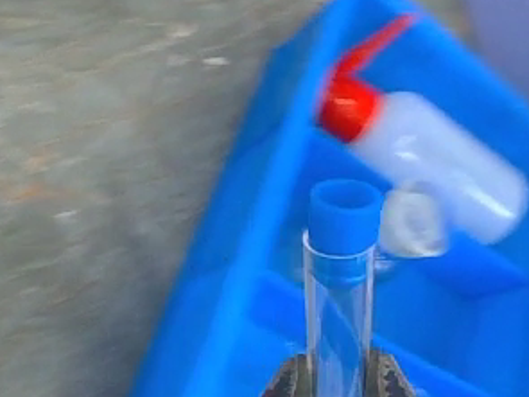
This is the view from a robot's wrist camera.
Q: In three-dimensional space, how far apart are the small blue cap located at [343, 205] and the white squeeze bottle located at [406, 139]?
A) 533 mm
B) 984 mm
C) 1818 mm
D) 288 mm
A: D) 288 mm
Q: Is the white squeeze bottle farther from the camera than the small blue cap, or is it the other way around?
A) the white squeeze bottle
B) the small blue cap
A: A) the white squeeze bottle
Q: Set the gripper width for the small blue cap: how wide is it?
A: 12 mm
